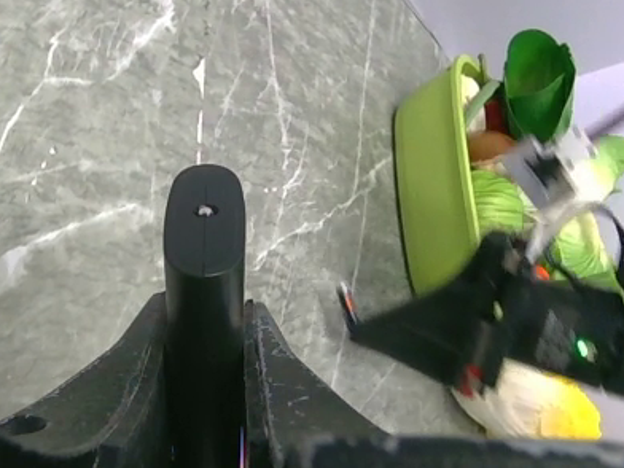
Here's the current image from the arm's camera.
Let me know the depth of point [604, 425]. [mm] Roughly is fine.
791 mm
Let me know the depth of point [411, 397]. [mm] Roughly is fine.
564 mm
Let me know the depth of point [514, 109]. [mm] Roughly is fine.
669 mm
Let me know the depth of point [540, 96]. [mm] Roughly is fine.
656 mm
